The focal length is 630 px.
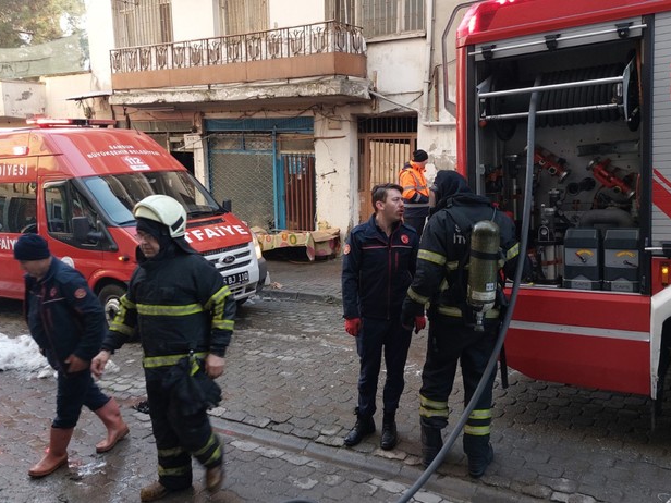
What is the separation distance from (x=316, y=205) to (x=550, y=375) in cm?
878

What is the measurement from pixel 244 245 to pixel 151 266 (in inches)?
169

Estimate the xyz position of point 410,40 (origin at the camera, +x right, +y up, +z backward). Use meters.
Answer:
(1.33, 3.75, -11.20)

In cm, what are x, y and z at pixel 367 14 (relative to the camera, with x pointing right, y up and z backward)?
(60, 439, -1168)

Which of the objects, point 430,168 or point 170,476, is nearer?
point 170,476

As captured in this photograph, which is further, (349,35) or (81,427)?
(349,35)

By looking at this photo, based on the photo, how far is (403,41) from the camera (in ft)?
37.0

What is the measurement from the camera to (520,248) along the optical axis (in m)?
4.11

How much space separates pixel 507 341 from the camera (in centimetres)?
446

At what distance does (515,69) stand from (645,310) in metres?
2.16

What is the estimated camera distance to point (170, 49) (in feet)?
43.7

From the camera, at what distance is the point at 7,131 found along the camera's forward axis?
27.8 feet

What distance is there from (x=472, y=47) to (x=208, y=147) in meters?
10.6

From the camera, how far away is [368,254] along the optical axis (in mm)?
4306

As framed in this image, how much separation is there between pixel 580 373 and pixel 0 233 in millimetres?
7424

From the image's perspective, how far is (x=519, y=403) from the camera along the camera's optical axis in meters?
5.06

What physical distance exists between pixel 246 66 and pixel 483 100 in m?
8.46

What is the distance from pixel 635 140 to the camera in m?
4.86

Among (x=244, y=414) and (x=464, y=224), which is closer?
(x=464, y=224)

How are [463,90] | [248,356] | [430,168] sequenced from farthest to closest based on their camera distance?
[430,168] → [248,356] → [463,90]

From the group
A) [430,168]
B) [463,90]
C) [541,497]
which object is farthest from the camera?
[430,168]

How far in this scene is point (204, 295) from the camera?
3601 millimetres

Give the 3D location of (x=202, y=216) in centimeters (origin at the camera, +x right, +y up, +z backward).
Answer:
(-169, 45, -801)
